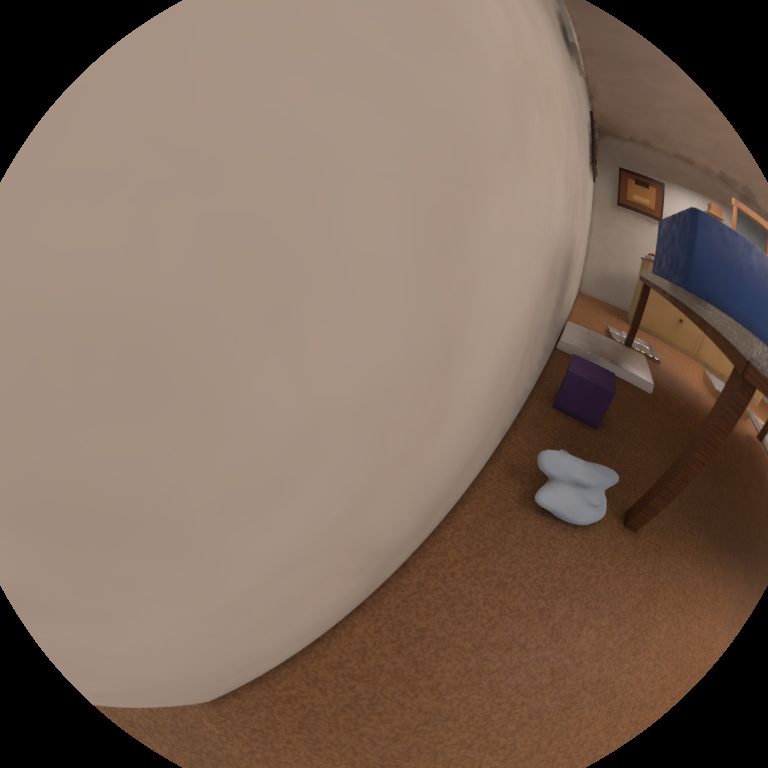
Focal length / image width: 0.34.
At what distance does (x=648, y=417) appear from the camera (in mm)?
972

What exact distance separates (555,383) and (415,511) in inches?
50.06

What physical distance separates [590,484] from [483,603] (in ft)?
1.579

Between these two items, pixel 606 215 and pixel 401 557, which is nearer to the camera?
pixel 401 557

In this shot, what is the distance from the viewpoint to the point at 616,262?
2.599m

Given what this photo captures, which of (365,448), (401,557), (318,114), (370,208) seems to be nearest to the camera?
(318,114)

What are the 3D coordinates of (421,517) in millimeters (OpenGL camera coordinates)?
(74, -262, -464)

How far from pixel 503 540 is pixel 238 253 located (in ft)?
2.816

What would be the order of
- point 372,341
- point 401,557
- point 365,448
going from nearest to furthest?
1. point 372,341
2. point 365,448
3. point 401,557

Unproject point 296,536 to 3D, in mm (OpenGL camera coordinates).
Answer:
(-69, -121, -175)

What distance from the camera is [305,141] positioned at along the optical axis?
69mm

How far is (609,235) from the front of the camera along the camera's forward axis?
8.126 feet

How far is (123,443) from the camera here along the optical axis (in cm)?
6.3

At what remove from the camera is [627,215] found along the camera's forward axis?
6.823 ft

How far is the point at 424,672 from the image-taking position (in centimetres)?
33.8

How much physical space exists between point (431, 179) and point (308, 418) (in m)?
0.164

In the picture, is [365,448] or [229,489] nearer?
[229,489]

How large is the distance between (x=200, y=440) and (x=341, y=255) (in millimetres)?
105

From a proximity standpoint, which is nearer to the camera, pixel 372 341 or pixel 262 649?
pixel 372 341

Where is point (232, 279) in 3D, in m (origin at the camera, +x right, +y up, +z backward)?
(-0.056, 0.038, -0.079)

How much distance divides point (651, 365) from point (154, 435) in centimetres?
285.2

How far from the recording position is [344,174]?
0.294 ft

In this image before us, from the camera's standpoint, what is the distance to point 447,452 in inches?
15.04
